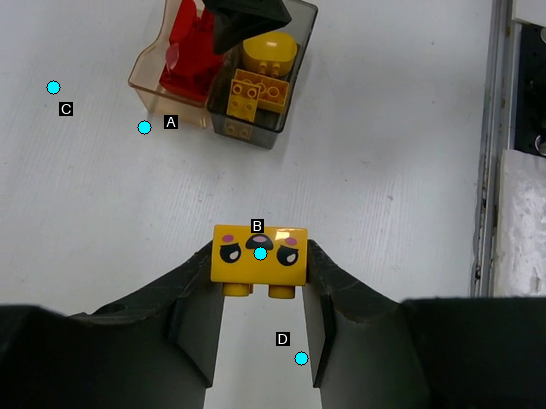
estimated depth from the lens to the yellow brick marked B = 4.4 inches
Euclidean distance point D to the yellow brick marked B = 11.7 inches
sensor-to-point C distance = 14.9 inches
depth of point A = 15.1 inches
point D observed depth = 14.4 inches
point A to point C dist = 4.4 inches
